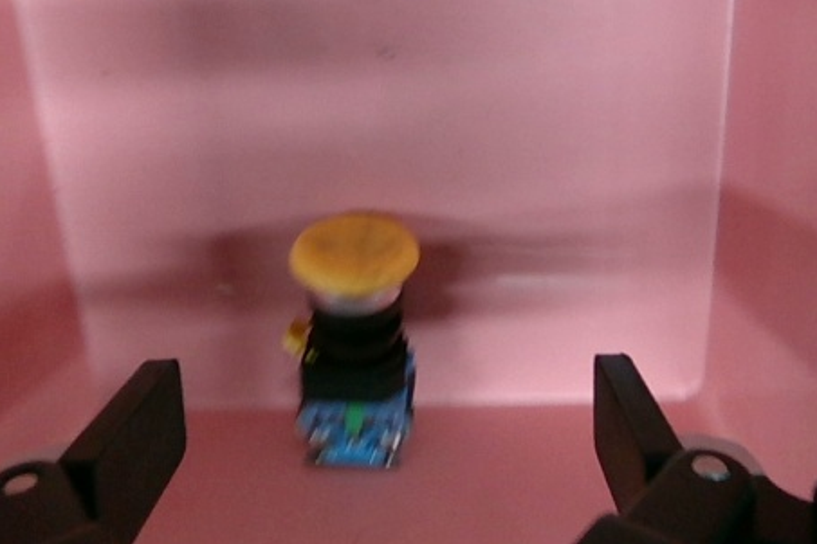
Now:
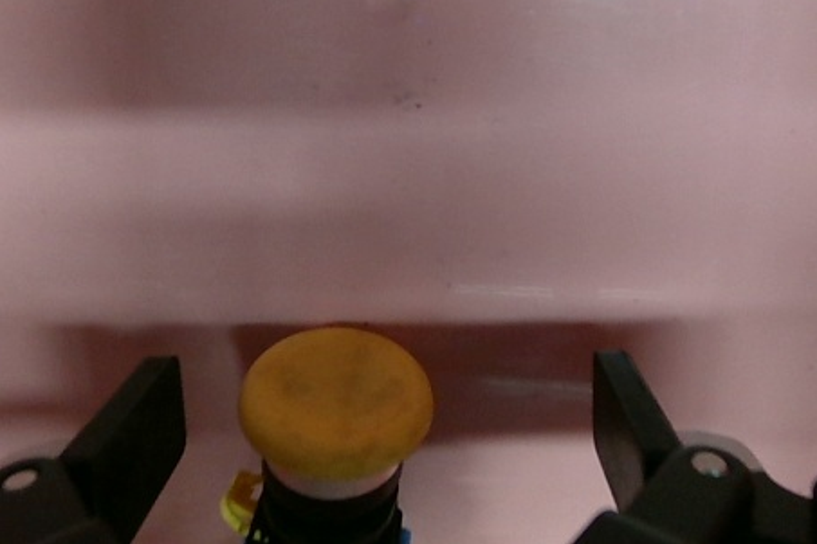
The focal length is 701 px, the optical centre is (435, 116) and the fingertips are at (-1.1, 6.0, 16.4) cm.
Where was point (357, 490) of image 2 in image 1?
[371, 309]
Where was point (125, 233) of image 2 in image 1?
[203, 164]
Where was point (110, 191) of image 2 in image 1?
[191, 137]
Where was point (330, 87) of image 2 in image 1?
[334, 48]
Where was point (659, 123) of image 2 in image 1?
[557, 58]
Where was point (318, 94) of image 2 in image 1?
[326, 54]
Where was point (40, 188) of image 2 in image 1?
[142, 137]
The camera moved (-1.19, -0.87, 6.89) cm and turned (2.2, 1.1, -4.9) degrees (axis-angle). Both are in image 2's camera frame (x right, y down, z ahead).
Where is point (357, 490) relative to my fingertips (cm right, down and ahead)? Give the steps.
Same point in image 1: (371, 309)
Lens distortion: small
With the camera's turn undone = (371, 309) rotated by (-2.2, -1.1, 4.9) degrees = (339, 332)
Parallax in y = 332 - 490 = -158 px
Pixels from centre = 332 - 116 = 216 px
Depth = (focal length · move down - pixels from centre · move ahead) / parallax = (701 · (-0.87) - 216 · 6.89) / (-158) = (-609.87 - 1488.24) / (-158) = -2098.11 / (-158) = 13.3 cm
Right of the camera = (x - centre x) · depth / focal length = (357 - 435) · 13.3 / 701 = -1.5 cm
Down from the camera = (y - centre y) · depth / focal length = (490 - 116) · 13.3 / 701 = 7.1 cm
Offset = (right, down, depth) - fingertips = (-1.5, 7.1, 13.3) - (-1.1, 6.0, 16.4) = (-0.4, 1.1, -3.1) cm
Between the fingers? maybe
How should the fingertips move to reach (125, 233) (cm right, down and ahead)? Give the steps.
Same point in image 1: (203, 164)
Lens distortion: small
With the camera's turn undone = (203, 164) rotated by (-2.2, -1.1, 4.9) degrees = (183, 171)
Parallax in y = 171 - 233 = -62 px
Pixels from centre = 171 - 116 = 55 px
Depth = (focal length · move down - pixels from centre · move ahead) / parallax = (701 · (-0.87) - 55 · 6.89) / (-62) = (-609.87 - 378.95) / (-62) = -988.82 / (-62) = 15.9 cm
Right of the camera = (x - centre x) · depth / focal length = (125 - 435) · 15.9 / 701 = -7.0 cm
Down from the camera = (y - centre y) · depth / focal length = (233 - 116) · 15.9 / 701 = 2.7 cm
Offset = (right, down, depth) - fingertips = (-7.0, 2.7, 15.9) - (-1.1, 6.0, 16.4) = (-5.9, -3.3, -0.5) cm
Between the fingers? no
